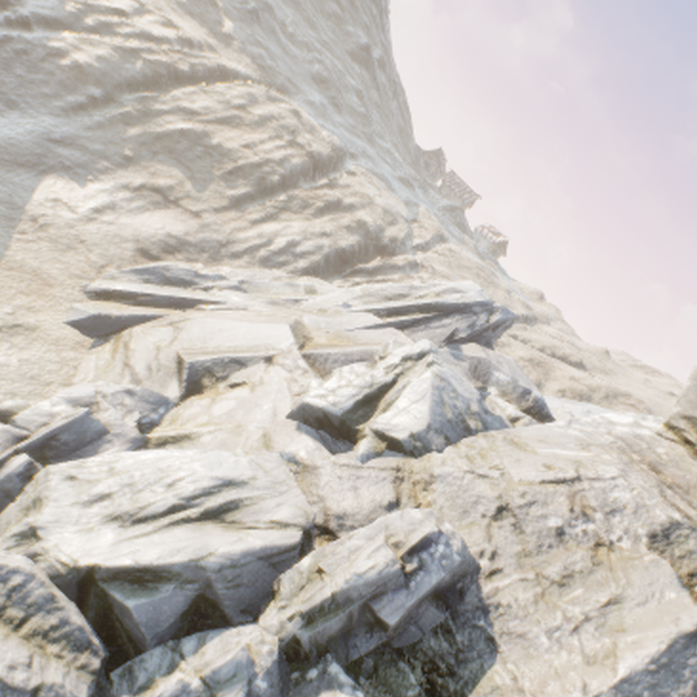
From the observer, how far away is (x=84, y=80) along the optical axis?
34.0 meters

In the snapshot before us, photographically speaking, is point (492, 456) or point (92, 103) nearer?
point (492, 456)

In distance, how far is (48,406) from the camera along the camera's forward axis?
18.5 metres

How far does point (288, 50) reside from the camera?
206ft

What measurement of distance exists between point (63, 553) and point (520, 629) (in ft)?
30.4

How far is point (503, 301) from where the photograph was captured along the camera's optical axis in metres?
49.2

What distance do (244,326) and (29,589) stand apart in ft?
45.0

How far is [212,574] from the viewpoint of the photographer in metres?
12.8

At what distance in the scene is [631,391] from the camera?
4504 centimetres

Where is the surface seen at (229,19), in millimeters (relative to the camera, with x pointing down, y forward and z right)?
(-28352, 53768, -9922)

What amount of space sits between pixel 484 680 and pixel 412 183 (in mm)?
63101

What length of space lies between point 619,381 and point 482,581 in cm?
3816

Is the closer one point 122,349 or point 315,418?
point 315,418

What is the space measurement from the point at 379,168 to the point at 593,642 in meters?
55.6

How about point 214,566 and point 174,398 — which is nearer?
point 214,566

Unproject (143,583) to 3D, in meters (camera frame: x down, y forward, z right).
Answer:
(4.60, 12.62, -3.91)

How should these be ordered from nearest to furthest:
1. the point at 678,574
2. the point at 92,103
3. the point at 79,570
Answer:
the point at 79,570 → the point at 678,574 → the point at 92,103

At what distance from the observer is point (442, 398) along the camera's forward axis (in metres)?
18.7

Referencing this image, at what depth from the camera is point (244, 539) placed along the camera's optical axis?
13879 millimetres

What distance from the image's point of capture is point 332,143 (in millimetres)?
50148

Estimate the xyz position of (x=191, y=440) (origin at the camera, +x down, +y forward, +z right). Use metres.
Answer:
(2.66, 18.41, -4.42)

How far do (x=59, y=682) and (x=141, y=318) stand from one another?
53.6ft

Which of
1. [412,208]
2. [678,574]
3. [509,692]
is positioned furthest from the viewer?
[412,208]
